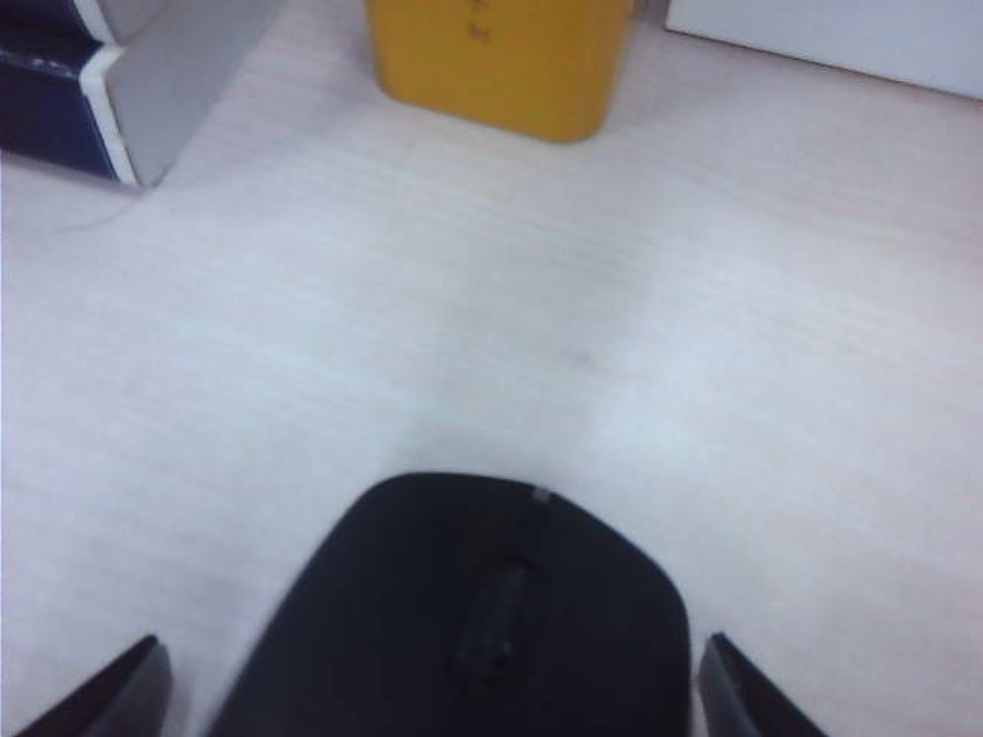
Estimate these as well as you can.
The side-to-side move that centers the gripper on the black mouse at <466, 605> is 0.4cm to the right.
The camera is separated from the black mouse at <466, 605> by 10.1cm.
